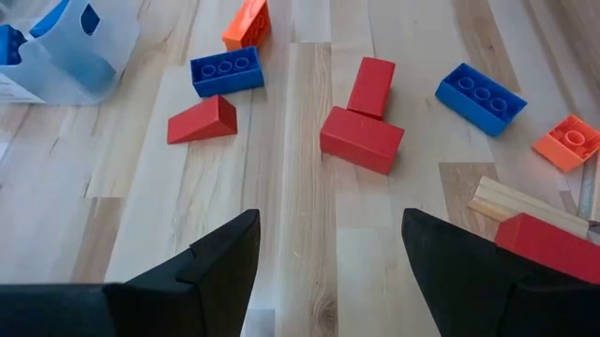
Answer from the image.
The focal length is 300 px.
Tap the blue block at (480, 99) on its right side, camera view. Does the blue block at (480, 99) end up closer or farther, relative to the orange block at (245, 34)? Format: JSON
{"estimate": "closer"}
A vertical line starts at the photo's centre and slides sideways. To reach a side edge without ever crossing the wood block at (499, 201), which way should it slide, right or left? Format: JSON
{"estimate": "left"}
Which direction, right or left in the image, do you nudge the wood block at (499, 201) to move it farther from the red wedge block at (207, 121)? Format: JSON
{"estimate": "right"}
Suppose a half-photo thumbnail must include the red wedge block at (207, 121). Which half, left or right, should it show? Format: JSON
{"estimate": "left"}
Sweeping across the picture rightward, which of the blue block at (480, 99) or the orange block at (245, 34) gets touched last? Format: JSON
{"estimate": "the blue block"}
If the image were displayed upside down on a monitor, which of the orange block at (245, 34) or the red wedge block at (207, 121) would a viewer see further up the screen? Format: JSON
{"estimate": "the red wedge block"}
